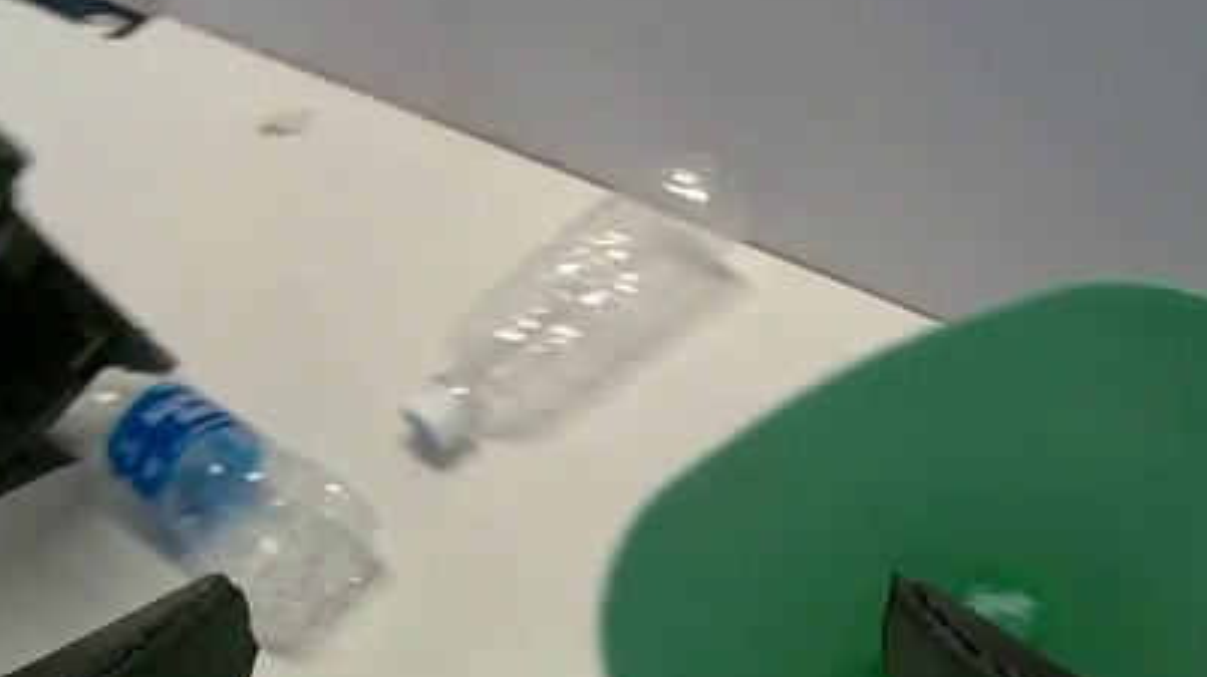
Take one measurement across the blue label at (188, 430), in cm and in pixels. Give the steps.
Physical size ≈ 5.6 cm
Edge pixels: (106, 455), (233, 417)
Apparent size = √((233 - 106)² + (455 - 417)²) = 133 px
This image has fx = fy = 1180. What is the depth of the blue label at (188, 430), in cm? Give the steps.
Depth = focal length · physical size / apparent size = 1180 · 5.6 / 133 = 49.7 cm
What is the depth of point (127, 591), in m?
0.545
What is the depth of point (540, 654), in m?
0.529
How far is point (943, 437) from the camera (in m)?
0.329
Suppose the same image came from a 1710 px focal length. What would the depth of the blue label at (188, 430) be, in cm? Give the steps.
Depth = focal length · physical size / apparent size = 1710 · 5.6 / 133 = 72.0 cm
